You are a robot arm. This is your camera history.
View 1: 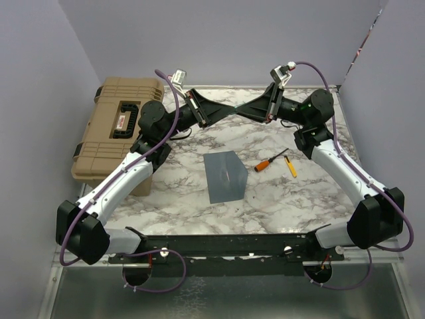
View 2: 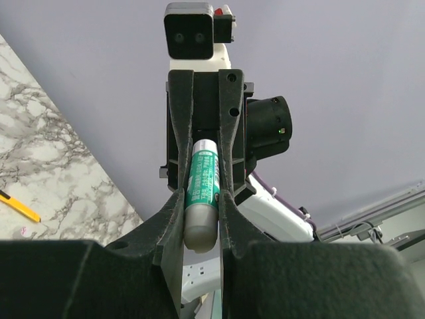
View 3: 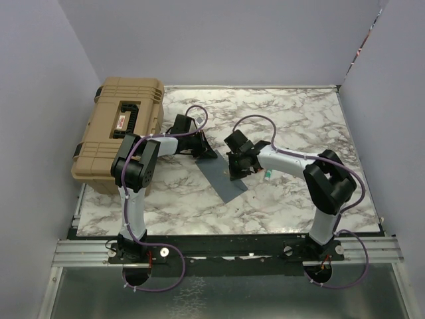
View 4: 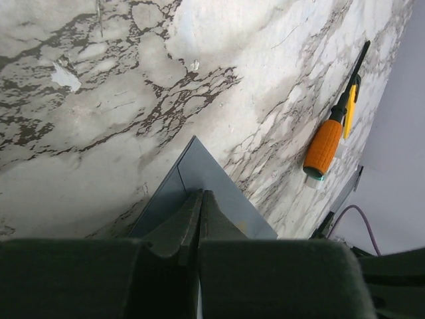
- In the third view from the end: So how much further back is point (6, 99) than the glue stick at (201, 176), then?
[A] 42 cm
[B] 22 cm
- [A]
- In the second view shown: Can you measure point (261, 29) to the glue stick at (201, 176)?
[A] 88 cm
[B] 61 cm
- [B]
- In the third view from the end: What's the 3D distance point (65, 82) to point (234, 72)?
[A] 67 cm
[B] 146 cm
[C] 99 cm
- [A]
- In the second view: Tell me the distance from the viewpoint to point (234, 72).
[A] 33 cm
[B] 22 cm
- [B]
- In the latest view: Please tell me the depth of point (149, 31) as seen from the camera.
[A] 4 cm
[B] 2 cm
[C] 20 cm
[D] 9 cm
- [D]
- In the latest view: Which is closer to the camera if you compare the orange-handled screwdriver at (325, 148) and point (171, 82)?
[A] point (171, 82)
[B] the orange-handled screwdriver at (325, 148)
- [A]
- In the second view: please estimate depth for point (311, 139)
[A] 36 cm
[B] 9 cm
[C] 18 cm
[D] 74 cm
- [D]
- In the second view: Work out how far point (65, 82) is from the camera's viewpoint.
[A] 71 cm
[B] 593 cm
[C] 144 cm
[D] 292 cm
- [A]
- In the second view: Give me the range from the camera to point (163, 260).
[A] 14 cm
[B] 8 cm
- [B]
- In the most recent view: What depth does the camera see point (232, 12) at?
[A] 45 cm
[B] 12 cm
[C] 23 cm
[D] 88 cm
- [B]
